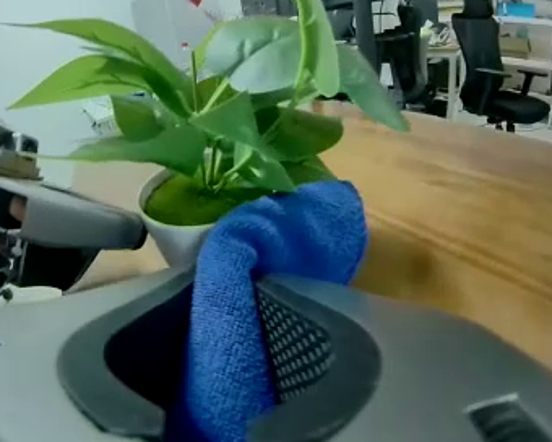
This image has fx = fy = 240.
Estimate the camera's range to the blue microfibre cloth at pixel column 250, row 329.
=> about 8.9 centimetres
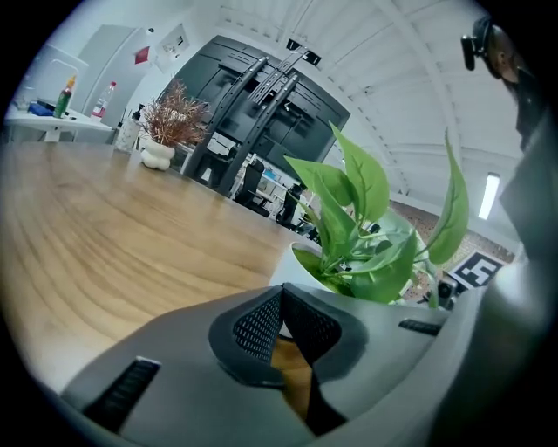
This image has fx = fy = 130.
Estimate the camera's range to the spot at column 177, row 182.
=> about 34.1 centimetres
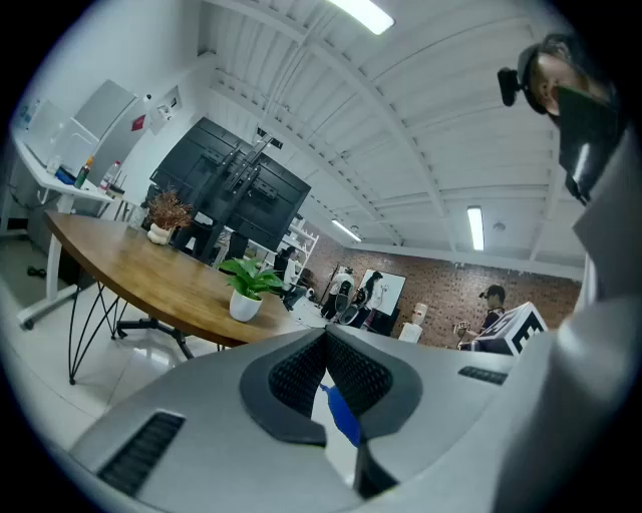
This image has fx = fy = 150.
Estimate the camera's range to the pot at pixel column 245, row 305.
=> about 41.3 centimetres
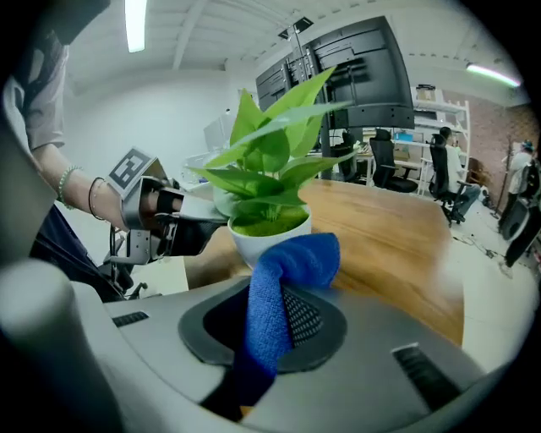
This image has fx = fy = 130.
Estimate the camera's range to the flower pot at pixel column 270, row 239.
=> about 12.5 centimetres
